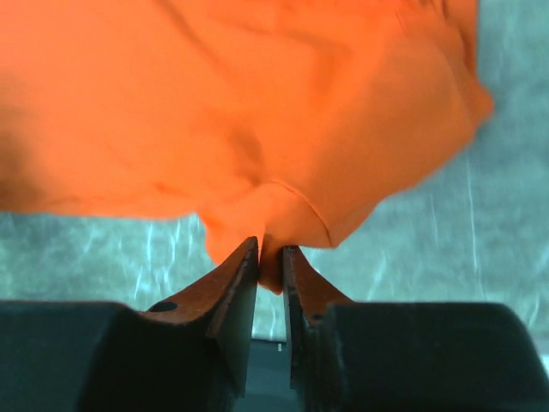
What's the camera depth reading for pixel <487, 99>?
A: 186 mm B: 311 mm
A
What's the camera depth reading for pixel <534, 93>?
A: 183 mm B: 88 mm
A
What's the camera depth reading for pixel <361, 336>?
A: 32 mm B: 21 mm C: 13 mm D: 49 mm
A
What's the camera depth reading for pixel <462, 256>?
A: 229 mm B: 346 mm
A
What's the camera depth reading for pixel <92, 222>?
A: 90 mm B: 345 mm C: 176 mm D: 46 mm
B
